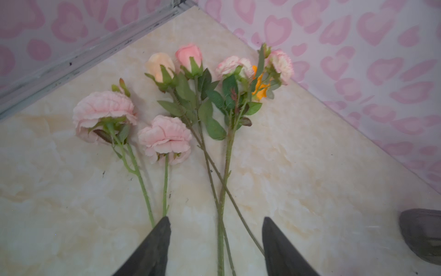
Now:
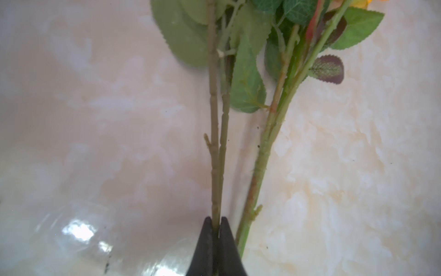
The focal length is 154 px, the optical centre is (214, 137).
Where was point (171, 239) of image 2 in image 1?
[193, 187]
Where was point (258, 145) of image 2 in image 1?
[226, 152]
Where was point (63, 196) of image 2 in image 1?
[155, 167]
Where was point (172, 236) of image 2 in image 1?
[193, 186]
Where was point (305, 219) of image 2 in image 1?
[252, 185]
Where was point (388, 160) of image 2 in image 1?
[292, 161]
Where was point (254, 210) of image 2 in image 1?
[227, 177]
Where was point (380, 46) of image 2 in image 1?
[275, 113]
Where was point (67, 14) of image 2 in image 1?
[159, 112]
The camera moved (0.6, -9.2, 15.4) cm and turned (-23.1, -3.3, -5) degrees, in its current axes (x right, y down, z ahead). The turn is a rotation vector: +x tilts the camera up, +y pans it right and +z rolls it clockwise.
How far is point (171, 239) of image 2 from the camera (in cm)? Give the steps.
Same point in image 1: (193, 187)
Lens distortion: small, but non-square pixels can throw off triangulation
Depth: about 9.9 cm
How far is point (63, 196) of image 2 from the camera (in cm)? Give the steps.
Same point in image 1: (155, 167)
Lens distortion: small
Corrected for the turn = (155, 167) rotated by (23.1, 3.3, 5) degrees = (165, 99)
Shift in x = 165 - 63 = 102 px
Pixels from centre = 165 - 214 = -49 px
Depth = (focal length * move right - pixels from centre * move ahead) / shift = (154 * 0.6 - (-49) * 15.4) / 102 = (92.4 - (-754.6)) / 102 = 847 / 102 = 8.3 cm
